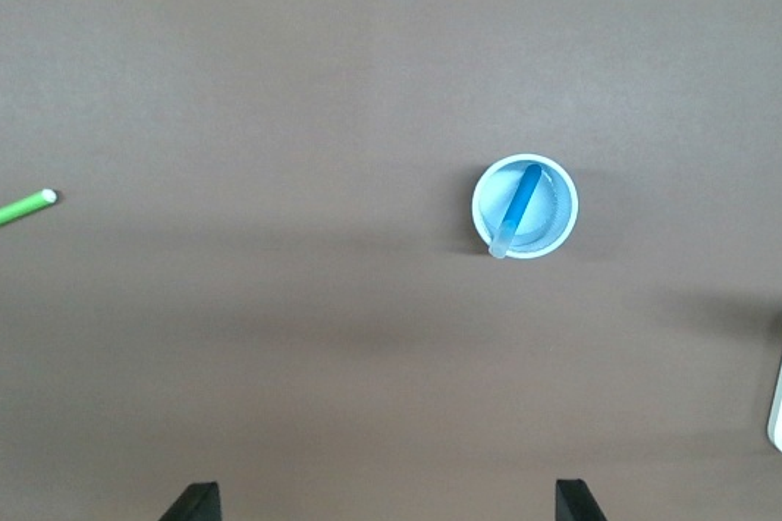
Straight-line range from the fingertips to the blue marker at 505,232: 14 inches.
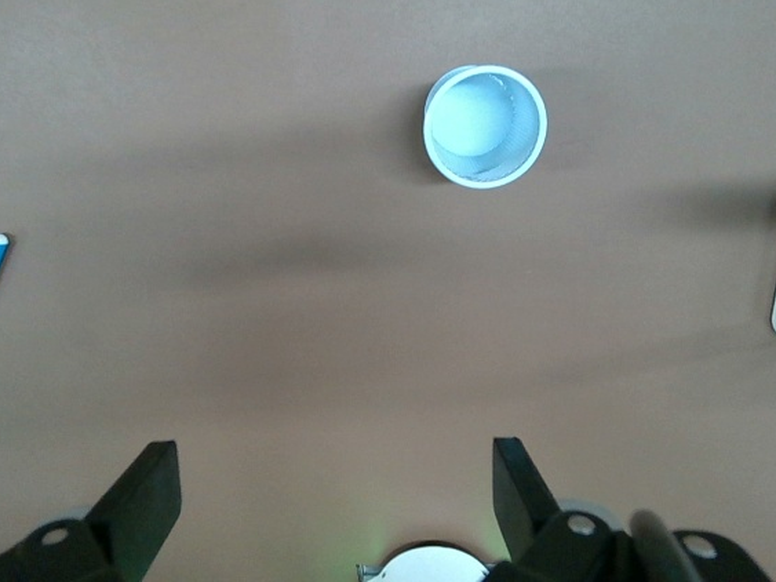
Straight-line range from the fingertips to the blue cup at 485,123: 15 inches.
